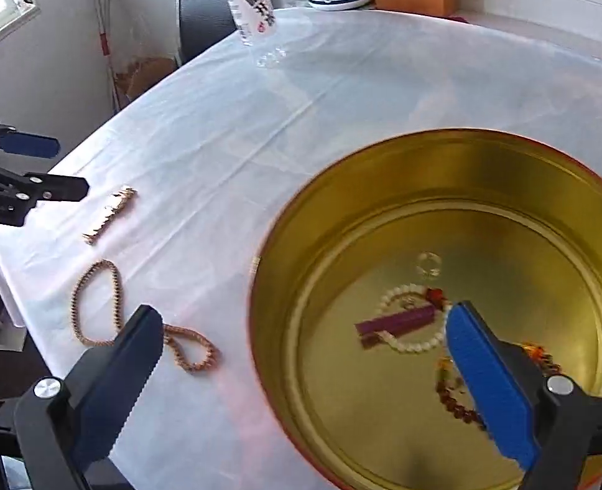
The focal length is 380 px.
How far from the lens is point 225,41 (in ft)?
2.27

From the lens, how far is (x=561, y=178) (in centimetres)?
23.7

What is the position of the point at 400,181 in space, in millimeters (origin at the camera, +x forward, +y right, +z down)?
(308, 83, -52)

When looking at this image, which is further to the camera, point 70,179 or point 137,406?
point 137,406

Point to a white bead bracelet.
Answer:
(412, 347)

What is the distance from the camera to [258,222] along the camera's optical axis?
36.7 centimetres

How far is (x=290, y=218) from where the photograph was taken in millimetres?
257

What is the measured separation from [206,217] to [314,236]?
0.14m

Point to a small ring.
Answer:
[430, 265]

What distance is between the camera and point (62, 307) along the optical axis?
34.7 cm

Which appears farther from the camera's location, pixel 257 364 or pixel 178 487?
pixel 178 487

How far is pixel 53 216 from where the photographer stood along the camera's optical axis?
1.479 feet

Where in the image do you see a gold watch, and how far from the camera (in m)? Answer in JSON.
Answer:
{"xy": [111, 212], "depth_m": 0.419}

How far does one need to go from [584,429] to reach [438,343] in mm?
205

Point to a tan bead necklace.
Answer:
[99, 312]

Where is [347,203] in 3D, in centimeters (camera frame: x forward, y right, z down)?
(30.5, 3.7, -3.3)

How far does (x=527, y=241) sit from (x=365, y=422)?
0.20m

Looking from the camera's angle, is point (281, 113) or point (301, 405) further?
point (281, 113)

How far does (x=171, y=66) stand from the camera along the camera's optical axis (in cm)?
108.1

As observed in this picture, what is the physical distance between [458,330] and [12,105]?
1692 mm

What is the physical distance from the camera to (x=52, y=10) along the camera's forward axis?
109.2 centimetres
